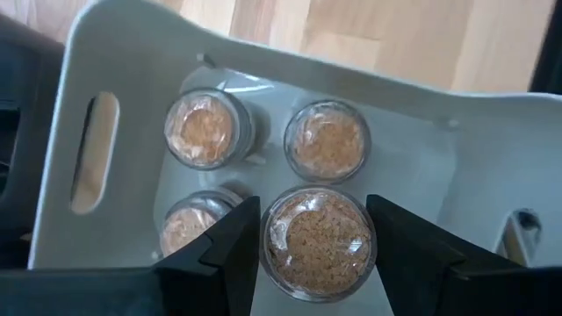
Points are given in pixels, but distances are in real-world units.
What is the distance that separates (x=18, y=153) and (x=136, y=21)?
0.102m

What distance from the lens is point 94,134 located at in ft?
0.635

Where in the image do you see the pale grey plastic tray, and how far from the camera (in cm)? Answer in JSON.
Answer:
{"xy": [132, 53], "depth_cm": 12.9}

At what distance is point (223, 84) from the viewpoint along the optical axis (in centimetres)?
17.6

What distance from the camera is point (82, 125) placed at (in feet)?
0.382

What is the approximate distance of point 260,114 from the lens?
0.559 feet

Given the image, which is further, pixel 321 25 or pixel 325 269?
pixel 321 25

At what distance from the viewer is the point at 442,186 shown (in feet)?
0.542

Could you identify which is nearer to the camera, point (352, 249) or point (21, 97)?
point (352, 249)

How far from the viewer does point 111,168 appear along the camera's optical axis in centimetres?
13.8

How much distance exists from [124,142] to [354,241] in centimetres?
12.1

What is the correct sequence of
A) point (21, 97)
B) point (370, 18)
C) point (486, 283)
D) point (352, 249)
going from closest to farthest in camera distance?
point (486, 283)
point (352, 249)
point (21, 97)
point (370, 18)

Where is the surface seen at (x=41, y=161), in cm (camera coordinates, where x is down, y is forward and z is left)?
(0.0, 16.3, 14.0)

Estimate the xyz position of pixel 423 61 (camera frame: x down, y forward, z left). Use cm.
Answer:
(-6.2, 17.4, -8.7)

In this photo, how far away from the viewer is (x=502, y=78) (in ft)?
0.564

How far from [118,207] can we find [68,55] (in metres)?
0.078

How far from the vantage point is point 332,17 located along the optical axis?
17.6cm

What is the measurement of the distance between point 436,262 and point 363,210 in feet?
0.096
